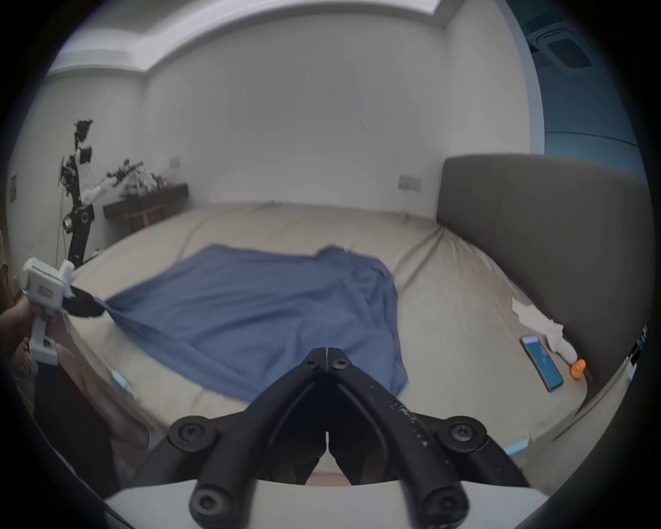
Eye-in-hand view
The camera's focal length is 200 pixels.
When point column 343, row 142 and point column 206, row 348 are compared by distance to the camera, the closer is point column 206, row 348.
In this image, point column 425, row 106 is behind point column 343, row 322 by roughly 0.638 meters.
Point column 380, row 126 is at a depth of 1.146 meters.
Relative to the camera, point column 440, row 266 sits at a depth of 0.619 meters.
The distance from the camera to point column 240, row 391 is 0.230 meters.
